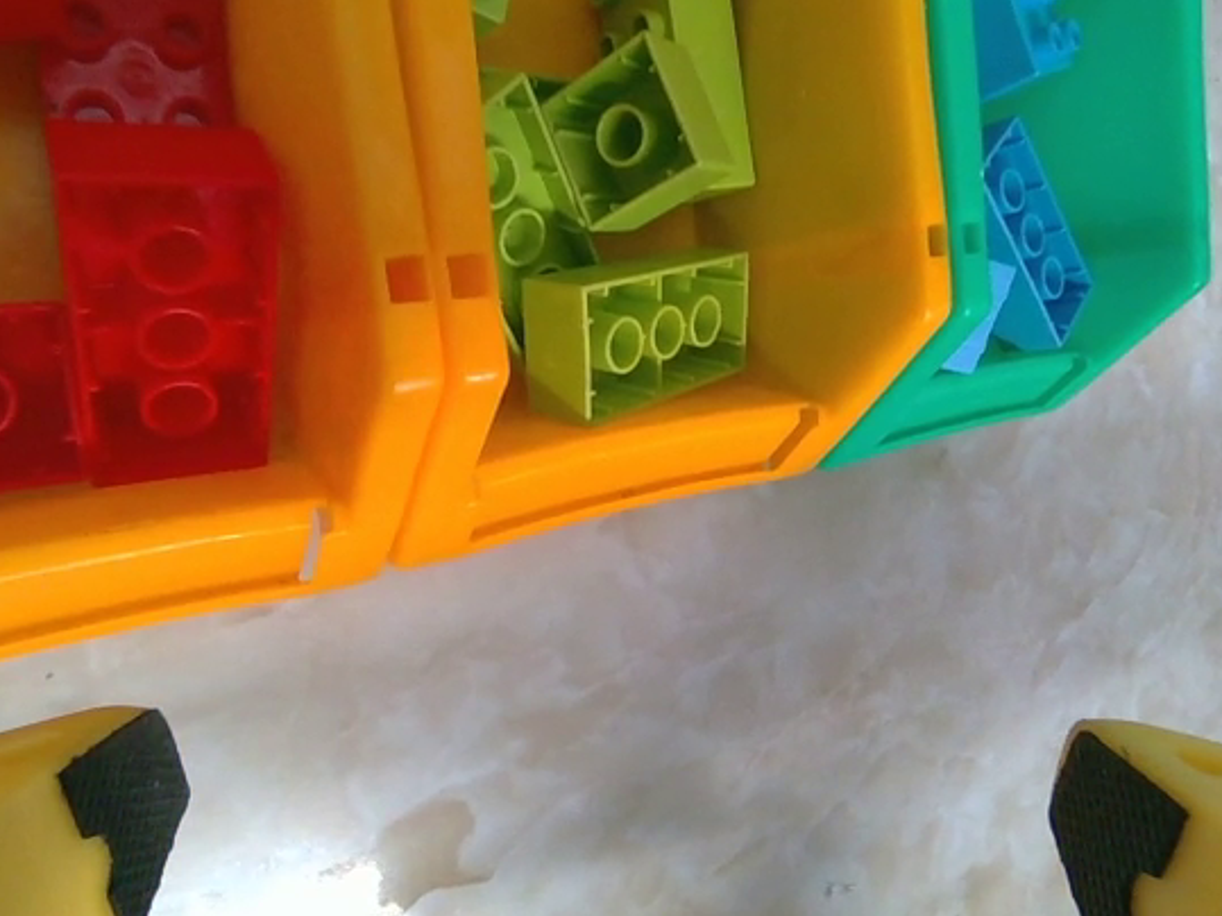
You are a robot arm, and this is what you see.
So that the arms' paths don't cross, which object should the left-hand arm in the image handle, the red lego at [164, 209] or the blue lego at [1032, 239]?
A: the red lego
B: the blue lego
A
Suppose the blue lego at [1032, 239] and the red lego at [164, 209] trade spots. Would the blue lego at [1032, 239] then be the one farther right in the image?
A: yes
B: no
B
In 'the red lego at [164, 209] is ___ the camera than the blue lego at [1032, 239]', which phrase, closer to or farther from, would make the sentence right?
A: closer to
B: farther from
A
